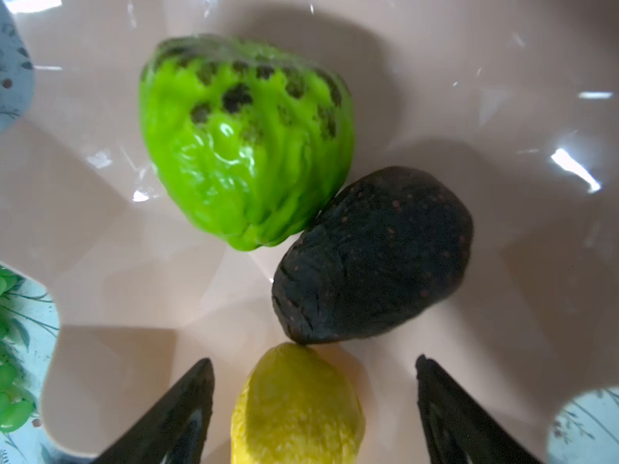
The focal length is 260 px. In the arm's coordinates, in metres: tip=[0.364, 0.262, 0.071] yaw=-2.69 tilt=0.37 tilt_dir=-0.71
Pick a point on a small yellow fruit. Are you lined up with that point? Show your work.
Small yellow fruit: pixel (297, 405)
Where the gripper would land: (324, 360)
Offset right in the image ≈ -0.007 m
Offset up in the image ≈ -0.009 m
Image right, in the arm's axes = (cos(yaw), sin(yaw)) = (cos(-2.69), sin(-2.69)) = (-0.900, -0.436)
Image up, in the arm's axes = (-sin(yaw), cos(yaw)) = (0.436, -0.900)
Move = offset right × image right + offset up × image up = -0.007 × (-0.900, -0.436) + (-0.009) × (0.436, -0.900) = (0.002, 0.011) m
New position = tip + move = (0.364, 0.262) + (0.002, 0.011) = (0.366, 0.273) m
Length of the move = √(0.002² + 0.011²) = 0.011 m
Lined up (within 0.02 m)? 0.011 < 0.02, so yes
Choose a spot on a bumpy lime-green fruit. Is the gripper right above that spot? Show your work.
Bumpy lime-green fruit: pixel (244, 146)
Where the gripper would land: (324, 360)
Offset right in the image ≈ -0.015 m
Offset up in the image ≈ 0.073 m
Image right, in the arm's axes = (cos(yaw), sin(yaw)) = (cos(-2.69), sin(-2.69)) = (-0.900, -0.436)
Image up, in the arm's axes = (-sin(yaw), cos(yaw)) = (0.436, -0.900)
Move = offset right × image right + offset up × image up = -0.015 × (-0.900, -0.436) + 0.073 × (0.436, -0.900) = (0.045, -0.059) m
New position = tip + move = (0.364, 0.262) + (0.045, -0.059) = (0.409, 0.203) m
Length of the move = √(0.045² + (-0.059)²) = 0.074 m
Lined up (within 0.02 m)? 0.074 ≥ 0.02, so no
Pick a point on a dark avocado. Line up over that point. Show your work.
Dark avocado: pixel (370, 275)
Where the gripper would land: (324, 360)
Offset right in the image ≈ 0.017 m
Offset up in the image ≈ 0.037 m
Image right, in the arm's axes = (cos(yaw), sin(yaw)) = (cos(-2.69), sin(-2.69)) = (-0.900, -0.436)
Image up, in the arm's axes = (-sin(yaw), cos(yaw)) = (0.436, -0.900)
Move = offset right × image right + offset up × image up = 0.017 × (-0.900, -0.436) + 0.037 × (0.436, -0.900) = (0.001, -0.041) m
New position = tip + move = (0.364, 0.262) + (0.001, -0.041) = (0.365, 0.221) m
Length of the move = √(0.001² + (-0.041)²) = 0.041 m
Lined up already (within 0.02 m)? 0.041 ≥ 0.02, so no
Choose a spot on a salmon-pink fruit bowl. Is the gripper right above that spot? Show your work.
Salmon-pink fruit bowl: pixel (119, 247)
Where the gripper would land: (324, 360)
Offset right in the image ≈ -0.102 m
Offset up in the image ≈ 0.037 m
Image right, in the arm's axes = (cos(yaw), sin(yaw)) = (cos(-2.69), sin(-2.69)) = (-0.900, -0.436)
Image up, in the arm's axes = (-sin(yaw), cos(yaw)) = (0.436, -0.900)
Move = offset right × image right + offset up × image up = -0.102 × (-0.900, -0.436) + 0.037 × (0.436, -0.900) = (0.108, 0.011) m
New position = tip + move = (0.364, 0.262) + (0.108, 0.011) = (0.472, 0.273) m
Length of the move = √(0.108² + 0.011²) = 0.109 m
Lined up (within 0.02 m)? 0.109 ≥ 0.02, so no
